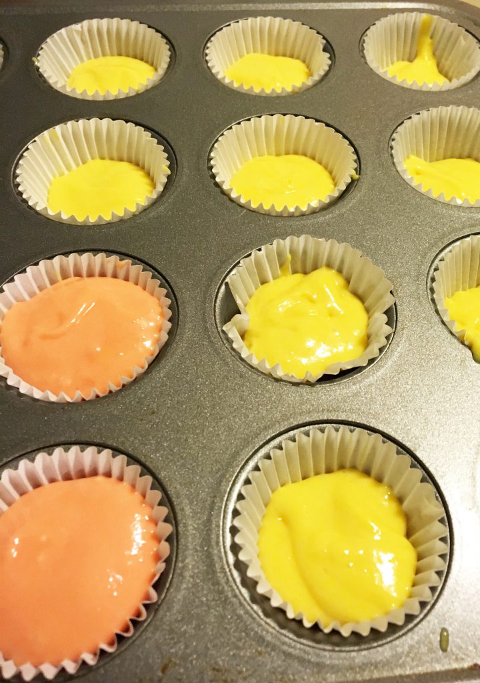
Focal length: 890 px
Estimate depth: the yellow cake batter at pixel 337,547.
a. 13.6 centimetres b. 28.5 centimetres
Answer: b
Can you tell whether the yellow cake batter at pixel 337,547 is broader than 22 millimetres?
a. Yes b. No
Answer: a
